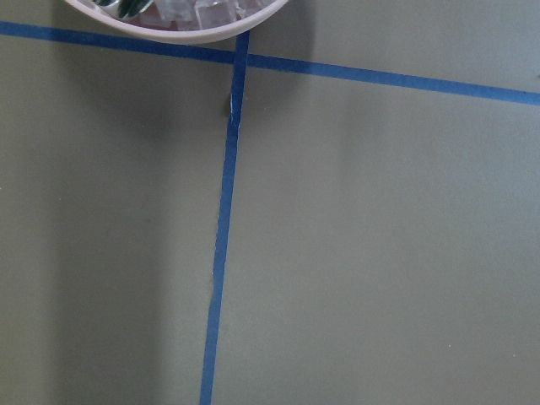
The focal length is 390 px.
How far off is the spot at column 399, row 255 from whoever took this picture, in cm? 34
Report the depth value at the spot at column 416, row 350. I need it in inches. 14
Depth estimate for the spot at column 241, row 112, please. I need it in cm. 32
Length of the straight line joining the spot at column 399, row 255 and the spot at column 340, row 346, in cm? 10
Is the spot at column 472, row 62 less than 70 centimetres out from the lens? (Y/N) Y
